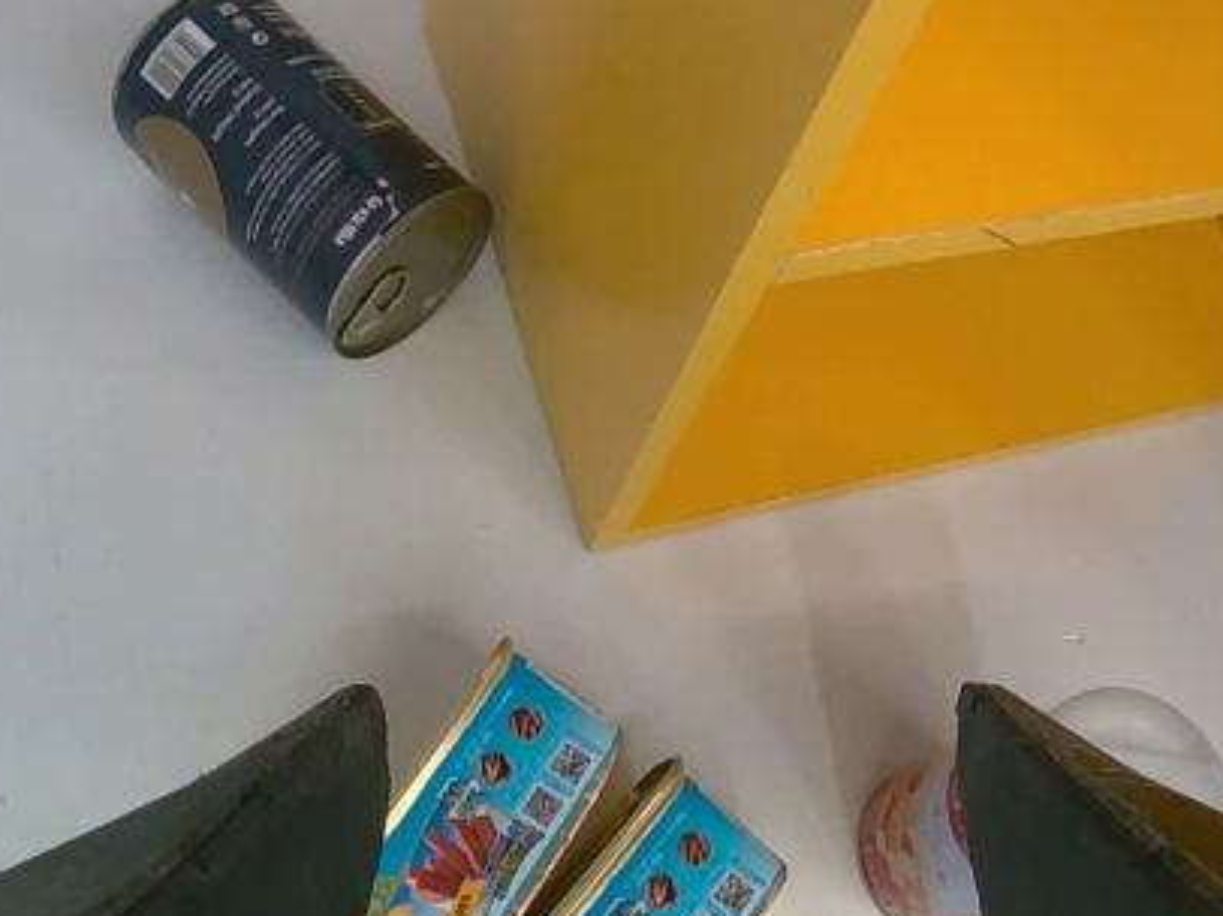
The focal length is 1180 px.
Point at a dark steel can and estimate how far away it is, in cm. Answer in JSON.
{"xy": [359, 224], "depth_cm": 36.9}
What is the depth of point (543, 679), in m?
0.360
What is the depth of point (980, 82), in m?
0.290
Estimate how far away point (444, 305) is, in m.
0.446
